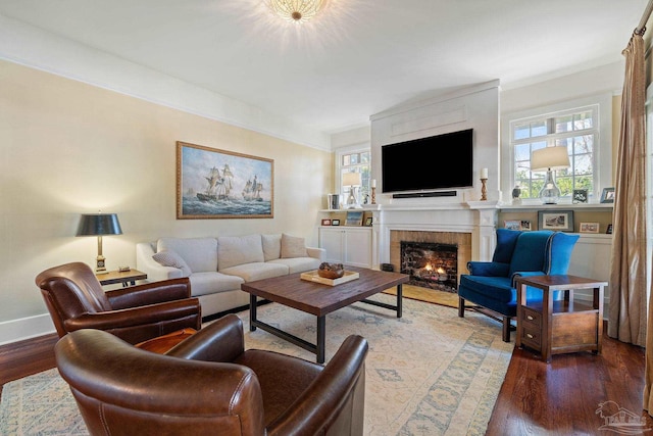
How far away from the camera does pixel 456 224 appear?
4.18m

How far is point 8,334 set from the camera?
2.56 m

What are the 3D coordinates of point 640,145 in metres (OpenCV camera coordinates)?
(2.69, -0.62, 2.46)

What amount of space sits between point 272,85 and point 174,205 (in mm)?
2064

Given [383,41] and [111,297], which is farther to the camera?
[383,41]

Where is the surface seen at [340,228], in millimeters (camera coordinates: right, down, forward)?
(267, 198, 5547)

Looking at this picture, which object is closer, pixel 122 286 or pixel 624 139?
pixel 624 139

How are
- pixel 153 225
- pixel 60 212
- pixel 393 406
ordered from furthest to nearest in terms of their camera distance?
pixel 153 225 > pixel 60 212 > pixel 393 406

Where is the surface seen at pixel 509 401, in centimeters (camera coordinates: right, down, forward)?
(110, 111, 173)

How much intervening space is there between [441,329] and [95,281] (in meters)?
2.87

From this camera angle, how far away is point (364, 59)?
10.7 ft

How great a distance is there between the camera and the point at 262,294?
8.18 ft

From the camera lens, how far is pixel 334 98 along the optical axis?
4.31 m

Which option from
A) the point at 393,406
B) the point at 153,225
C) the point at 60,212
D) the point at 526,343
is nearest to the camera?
the point at 393,406

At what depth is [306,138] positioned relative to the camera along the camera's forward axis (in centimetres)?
562

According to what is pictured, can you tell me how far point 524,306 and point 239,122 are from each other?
4.26 m

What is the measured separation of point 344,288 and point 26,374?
2.41 meters

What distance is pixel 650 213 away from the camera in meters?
2.46

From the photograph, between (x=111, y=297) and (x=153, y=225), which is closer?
(x=111, y=297)

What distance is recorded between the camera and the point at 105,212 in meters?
3.14

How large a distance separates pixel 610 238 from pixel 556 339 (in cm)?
178

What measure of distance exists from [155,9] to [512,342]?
4.22m

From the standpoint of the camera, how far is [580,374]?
2.02 m
